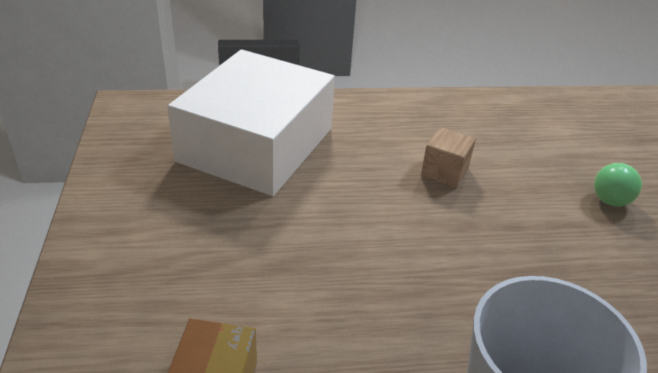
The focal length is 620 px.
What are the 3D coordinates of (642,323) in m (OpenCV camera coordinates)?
(0.237, 0.104, 0.466)

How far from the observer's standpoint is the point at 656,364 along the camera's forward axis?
0.438 metres

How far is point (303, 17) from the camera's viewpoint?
2415 millimetres

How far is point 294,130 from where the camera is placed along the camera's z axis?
55.4 cm

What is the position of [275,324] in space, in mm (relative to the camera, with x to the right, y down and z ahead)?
(-39, 100, 447)

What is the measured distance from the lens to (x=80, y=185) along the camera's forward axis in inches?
21.85

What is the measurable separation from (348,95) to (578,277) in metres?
0.322

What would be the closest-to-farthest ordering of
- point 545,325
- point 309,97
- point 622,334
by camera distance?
point 622,334 < point 545,325 < point 309,97

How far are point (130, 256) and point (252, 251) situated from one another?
96 mm

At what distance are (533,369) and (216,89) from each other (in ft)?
1.189

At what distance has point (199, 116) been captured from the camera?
53.8 cm

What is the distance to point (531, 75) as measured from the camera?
2.696 m

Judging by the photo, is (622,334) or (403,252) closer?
(622,334)

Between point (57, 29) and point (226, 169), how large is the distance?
1.326 m

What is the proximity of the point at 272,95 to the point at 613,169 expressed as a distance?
31.6 centimetres

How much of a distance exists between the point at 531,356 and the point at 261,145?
0.273 m

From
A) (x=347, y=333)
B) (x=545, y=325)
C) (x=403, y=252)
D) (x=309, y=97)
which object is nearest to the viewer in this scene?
(x=545, y=325)

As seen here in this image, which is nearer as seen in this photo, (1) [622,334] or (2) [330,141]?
(1) [622,334]

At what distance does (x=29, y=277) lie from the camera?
65.45 inches

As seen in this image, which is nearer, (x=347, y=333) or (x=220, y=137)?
(x=347, y=333)

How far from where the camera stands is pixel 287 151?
1.817 feet

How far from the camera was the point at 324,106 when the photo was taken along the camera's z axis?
0.606 meters

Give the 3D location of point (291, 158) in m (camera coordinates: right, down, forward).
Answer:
(-0.035, -0.026, 0.568)
